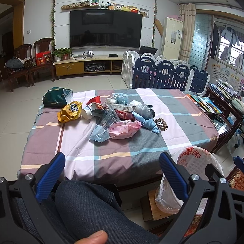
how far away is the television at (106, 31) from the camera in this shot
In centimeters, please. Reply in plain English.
From the lens, the television at (106, 31) is about 198.7 cm away.
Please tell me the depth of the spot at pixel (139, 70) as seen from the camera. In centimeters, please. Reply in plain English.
From the viewpoint of this photo, the spot at pixel (139, 70) is 160.2 cm away.
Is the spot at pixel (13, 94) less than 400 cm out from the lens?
Yes.
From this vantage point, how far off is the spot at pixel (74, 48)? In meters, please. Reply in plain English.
The spot at pixel (74, 48) sits 2.071 m from the camera.
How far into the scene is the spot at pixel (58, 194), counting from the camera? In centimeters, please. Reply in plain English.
The spot at pixel (58, 194) lies at roughly 19.7 cm from the camera.
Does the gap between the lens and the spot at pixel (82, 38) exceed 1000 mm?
Yes.
